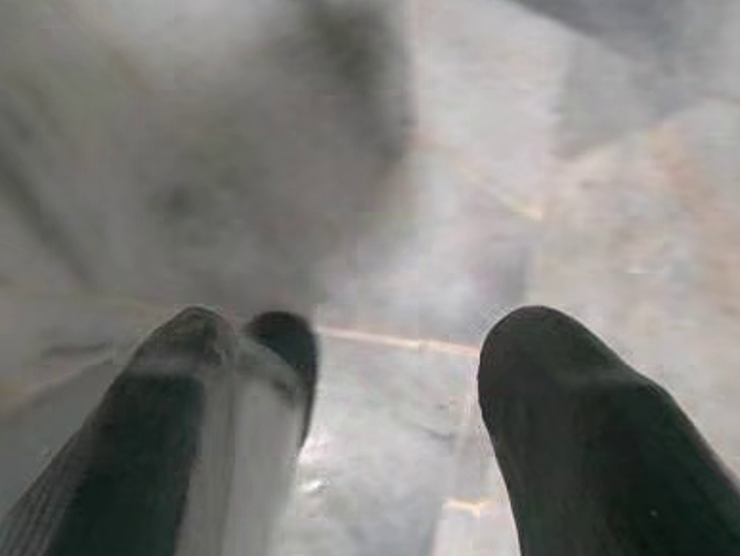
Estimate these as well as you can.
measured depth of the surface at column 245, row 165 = 24.0 in
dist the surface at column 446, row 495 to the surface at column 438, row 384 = 3.6 in
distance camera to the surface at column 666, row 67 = 25.2 in
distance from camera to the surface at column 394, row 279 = 24.5 in
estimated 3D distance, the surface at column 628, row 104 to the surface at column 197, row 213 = 13.9 in
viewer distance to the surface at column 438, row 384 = 24.7 in
